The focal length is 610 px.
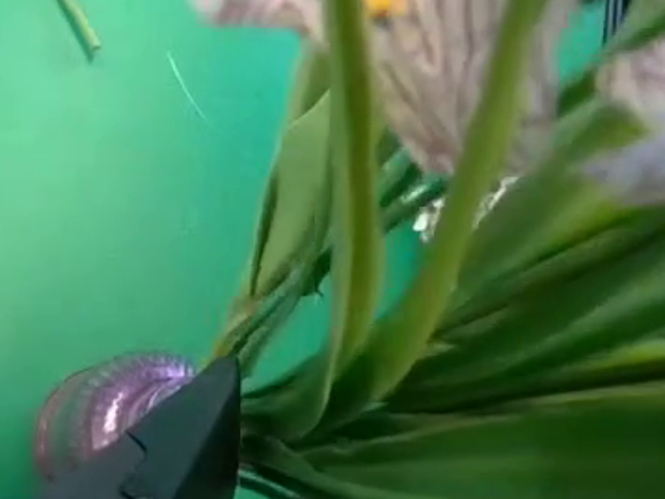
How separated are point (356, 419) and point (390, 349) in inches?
0.54

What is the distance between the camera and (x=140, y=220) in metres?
0.33

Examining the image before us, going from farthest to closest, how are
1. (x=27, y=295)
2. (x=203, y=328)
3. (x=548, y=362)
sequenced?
(x=203, y=328), (x=27, y=295), (x=548, y=362)

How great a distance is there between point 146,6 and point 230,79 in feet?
0.22

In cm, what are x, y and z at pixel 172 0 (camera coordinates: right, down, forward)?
(-10.4, -16.1, 38.6)

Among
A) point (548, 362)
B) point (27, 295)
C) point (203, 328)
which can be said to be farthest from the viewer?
point (203, 328)

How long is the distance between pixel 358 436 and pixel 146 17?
0.34 metres

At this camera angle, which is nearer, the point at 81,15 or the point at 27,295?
the point at 27,295

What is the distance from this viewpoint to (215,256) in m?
0.35

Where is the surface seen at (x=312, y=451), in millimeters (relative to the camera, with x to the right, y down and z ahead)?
(-4, 35, 104)

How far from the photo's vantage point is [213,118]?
38.1cm

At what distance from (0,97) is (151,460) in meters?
0.31

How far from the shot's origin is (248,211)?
0.38 meters

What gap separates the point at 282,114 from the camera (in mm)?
413

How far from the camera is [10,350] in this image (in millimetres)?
274

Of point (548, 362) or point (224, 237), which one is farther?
point (224, 237)

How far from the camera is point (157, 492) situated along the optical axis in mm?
58

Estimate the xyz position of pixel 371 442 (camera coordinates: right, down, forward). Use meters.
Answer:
(0.006, 0.031, 0.098)

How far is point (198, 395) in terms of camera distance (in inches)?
3.30

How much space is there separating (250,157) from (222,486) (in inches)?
12.68

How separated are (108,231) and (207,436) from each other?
10.77 inches

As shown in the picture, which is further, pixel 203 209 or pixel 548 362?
pixel 203 209

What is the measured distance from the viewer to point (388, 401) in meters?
0.10
